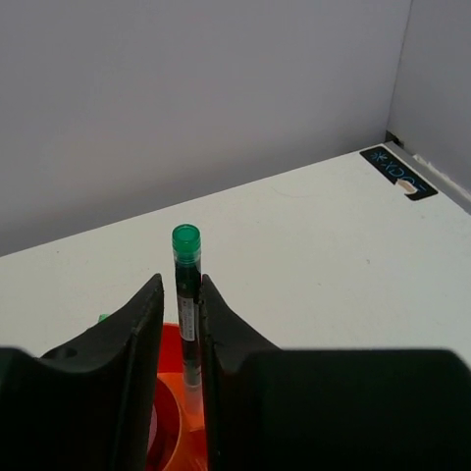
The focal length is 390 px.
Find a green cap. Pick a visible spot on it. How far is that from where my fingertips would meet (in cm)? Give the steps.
Where the fingertips would meet: at (180, 284), depth ≈ 14.9 cm
Green cap: at (186, 235), depth ≈ 12.5 cm
Forward = object depth - fingertip depth = 12.5 - 14.9 = -2.4 cm
Right of the fingertips ≈ 0.3 cm
Down from the fingertips ≈ -1.9 cm
Distance = sqrt(forward^2 + right^2 + down^2) = sqrt((-2.4)^2 + 0.3^2 + (-1.9)^2) = 3.1 cm
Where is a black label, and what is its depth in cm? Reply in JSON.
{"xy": [391, 167], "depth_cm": 47.6}
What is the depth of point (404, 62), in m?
0.478
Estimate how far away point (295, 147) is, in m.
0.529
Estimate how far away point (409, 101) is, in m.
0.493
